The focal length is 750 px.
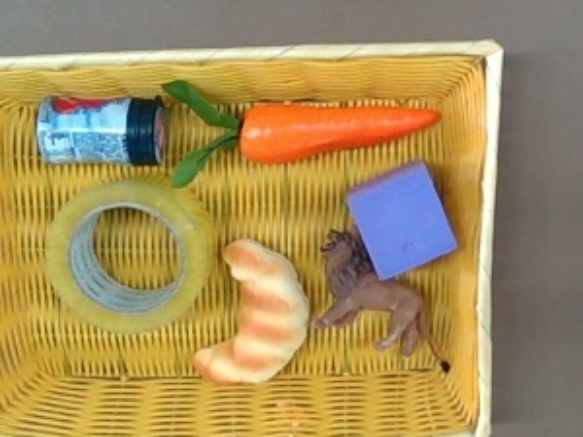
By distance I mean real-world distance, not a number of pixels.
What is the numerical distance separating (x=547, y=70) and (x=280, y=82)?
0.652 feet

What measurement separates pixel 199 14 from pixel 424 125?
7.22 inches

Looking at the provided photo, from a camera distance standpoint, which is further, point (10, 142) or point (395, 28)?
point (10, 142)

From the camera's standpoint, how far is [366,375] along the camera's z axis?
0.599 meters

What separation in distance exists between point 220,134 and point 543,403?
0.337 meters

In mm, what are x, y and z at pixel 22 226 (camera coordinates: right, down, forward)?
(-203, 6, 604)

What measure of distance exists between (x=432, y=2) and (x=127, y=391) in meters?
0.383

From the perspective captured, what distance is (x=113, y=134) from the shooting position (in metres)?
0.532

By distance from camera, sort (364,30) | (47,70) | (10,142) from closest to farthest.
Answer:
(47,70) → (364,30) → (10,142)

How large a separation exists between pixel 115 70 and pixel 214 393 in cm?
25.8

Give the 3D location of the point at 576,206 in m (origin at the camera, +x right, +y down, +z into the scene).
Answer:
(0.221, -0.009, 0.563)

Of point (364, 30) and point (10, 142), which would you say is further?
point (10, 142)

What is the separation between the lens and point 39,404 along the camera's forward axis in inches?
24.09

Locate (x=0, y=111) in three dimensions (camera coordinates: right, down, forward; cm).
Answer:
(-20.9, -7.8, 57.8)

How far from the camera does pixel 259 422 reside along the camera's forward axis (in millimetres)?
579

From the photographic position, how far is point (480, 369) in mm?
530

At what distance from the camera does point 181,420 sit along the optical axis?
1.937ft

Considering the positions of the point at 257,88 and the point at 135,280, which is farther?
the point at 135,280

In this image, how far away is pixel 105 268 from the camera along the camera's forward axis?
23.85 inches

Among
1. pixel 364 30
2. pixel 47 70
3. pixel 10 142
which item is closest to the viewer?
pixel 47 70

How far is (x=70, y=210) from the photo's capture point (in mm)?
545

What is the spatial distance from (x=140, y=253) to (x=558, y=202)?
32.6 centimetres

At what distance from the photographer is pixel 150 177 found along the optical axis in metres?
0.582
